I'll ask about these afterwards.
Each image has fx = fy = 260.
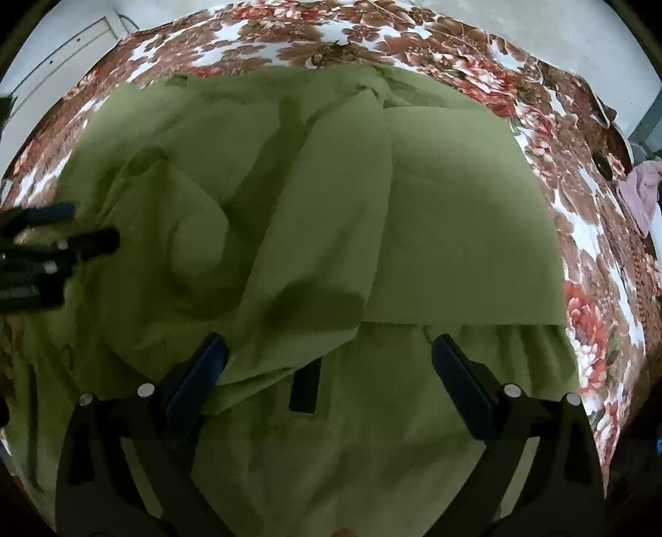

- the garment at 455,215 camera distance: 0.193 m.
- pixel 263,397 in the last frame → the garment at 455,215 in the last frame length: 0.196 m.
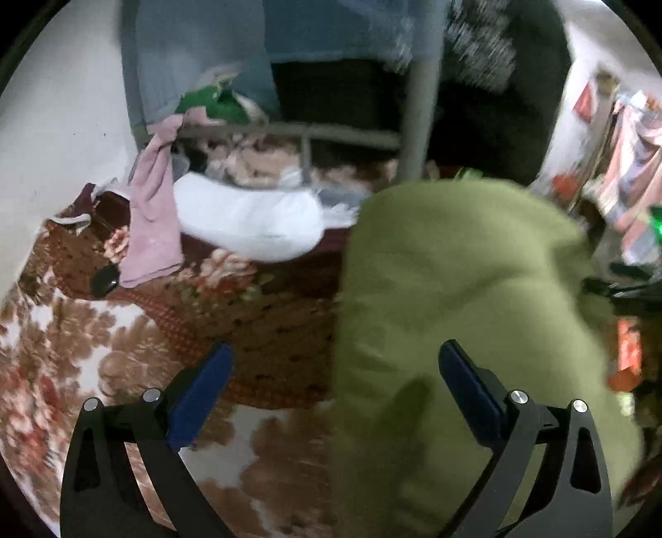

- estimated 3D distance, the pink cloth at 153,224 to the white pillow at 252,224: 0.259 m.
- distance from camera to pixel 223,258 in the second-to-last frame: 0.159 m.
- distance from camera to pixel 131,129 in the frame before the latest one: 0.214 m.
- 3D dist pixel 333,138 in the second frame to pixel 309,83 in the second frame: 0.132 m.
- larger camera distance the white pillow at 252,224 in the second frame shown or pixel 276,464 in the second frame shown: The white pillow at 252,224 in the second frame shown.
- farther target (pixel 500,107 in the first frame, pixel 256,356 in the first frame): Pixel 500,107 in the first frame.
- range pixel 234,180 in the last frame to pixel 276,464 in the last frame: 0.528 m.
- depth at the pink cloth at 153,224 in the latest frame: 0.450 m.
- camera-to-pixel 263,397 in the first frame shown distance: 0.130 m.
